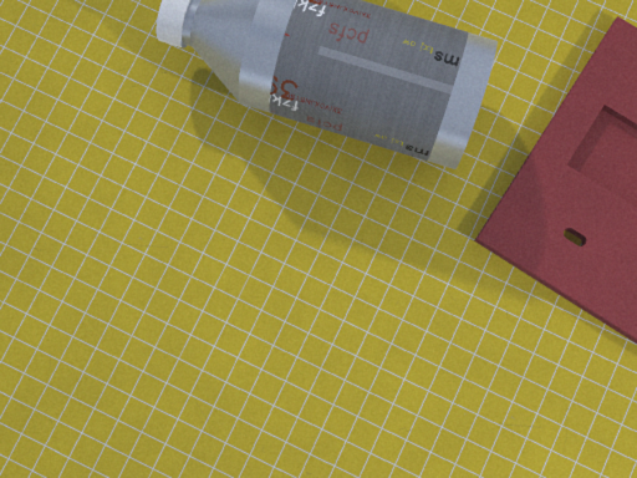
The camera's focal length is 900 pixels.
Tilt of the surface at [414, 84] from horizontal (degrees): 17
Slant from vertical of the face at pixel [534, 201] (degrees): 90
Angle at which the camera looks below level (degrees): 80
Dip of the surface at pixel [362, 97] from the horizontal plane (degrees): 41
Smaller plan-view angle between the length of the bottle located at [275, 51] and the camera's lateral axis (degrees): 18
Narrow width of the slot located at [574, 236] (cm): 0.6
